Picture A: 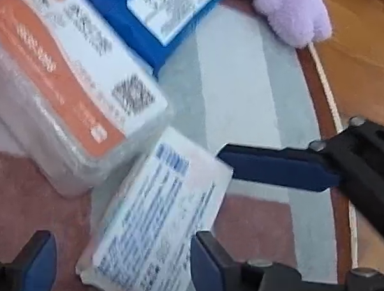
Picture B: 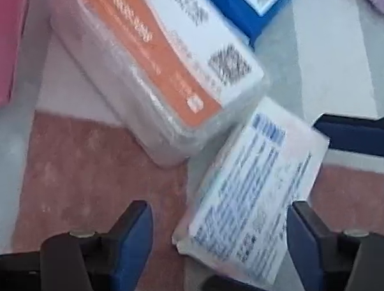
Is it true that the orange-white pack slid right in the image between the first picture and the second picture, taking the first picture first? Yes
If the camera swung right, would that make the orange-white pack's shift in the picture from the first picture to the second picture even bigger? No
